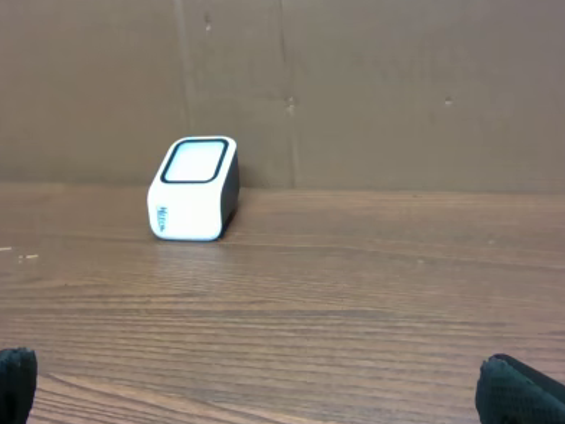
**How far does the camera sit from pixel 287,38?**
577 mm

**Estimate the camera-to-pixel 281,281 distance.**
455 mm

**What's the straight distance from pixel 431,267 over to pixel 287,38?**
324 mm

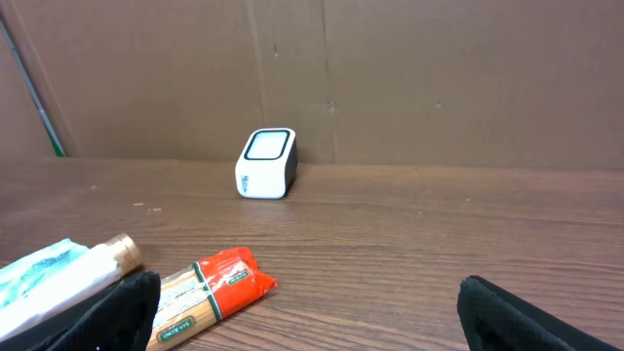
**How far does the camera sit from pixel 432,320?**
296 mm

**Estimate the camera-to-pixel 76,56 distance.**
776 mm

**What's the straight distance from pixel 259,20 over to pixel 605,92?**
572 mm

